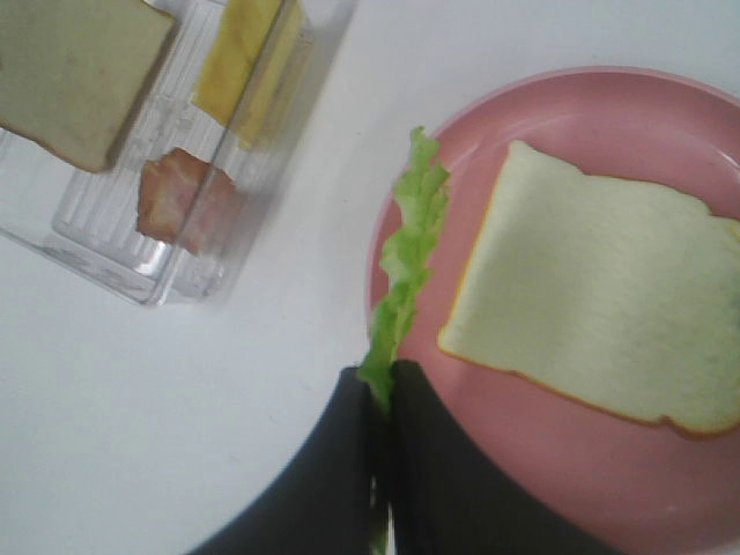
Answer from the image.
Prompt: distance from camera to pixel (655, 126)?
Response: approx. 0.277 m

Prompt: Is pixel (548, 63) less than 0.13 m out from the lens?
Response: no

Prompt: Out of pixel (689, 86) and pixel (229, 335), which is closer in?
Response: pixel (689, 86)

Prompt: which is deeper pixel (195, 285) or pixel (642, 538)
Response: pixel (195, 285)

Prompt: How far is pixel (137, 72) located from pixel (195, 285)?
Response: approx. 0.136 m

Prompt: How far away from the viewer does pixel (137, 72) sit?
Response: approx. 0.351 m

